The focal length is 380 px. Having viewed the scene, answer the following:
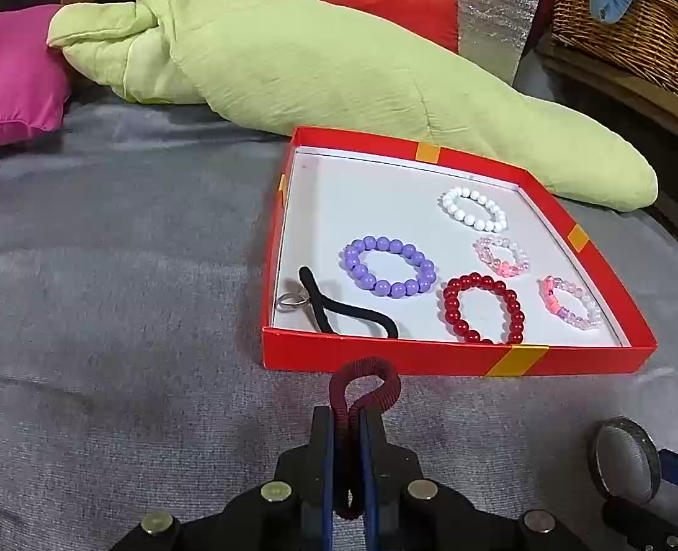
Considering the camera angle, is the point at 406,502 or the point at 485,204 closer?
the point at 406,502

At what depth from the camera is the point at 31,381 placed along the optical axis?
147mm

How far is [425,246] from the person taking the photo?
0.911ft

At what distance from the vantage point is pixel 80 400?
14.8cm

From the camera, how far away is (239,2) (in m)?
0.34

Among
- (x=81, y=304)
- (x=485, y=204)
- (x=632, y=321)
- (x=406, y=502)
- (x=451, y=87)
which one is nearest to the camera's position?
(x=406, y=502)

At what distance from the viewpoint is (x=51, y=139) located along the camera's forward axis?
37.1 cm

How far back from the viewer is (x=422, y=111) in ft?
1.27

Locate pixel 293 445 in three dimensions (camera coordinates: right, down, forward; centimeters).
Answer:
(-2.0, 7.4, 15.4)

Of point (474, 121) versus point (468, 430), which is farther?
point (474, 121)

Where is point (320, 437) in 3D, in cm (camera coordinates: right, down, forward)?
(-0.5, 4.5, 10.0)

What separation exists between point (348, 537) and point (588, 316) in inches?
9.39

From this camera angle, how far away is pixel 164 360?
176mm

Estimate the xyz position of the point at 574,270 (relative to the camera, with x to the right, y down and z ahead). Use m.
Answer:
(0.210, -0.010, 0.296)

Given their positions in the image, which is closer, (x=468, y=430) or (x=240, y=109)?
(x=468, y=430)

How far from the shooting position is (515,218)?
34.6cm

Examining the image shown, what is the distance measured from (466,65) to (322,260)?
0.33 meters

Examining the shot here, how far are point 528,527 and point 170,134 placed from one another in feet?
1.58

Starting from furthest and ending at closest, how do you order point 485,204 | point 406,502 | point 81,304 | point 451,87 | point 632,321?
1. point 451,87
2. point 485,204
3. point 632,321
4. point 81,304
5. point 406,502

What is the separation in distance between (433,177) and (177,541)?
1.242 feet

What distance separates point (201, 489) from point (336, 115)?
36.4 cm

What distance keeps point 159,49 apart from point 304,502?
43.3 centimetres

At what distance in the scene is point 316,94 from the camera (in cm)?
36.8
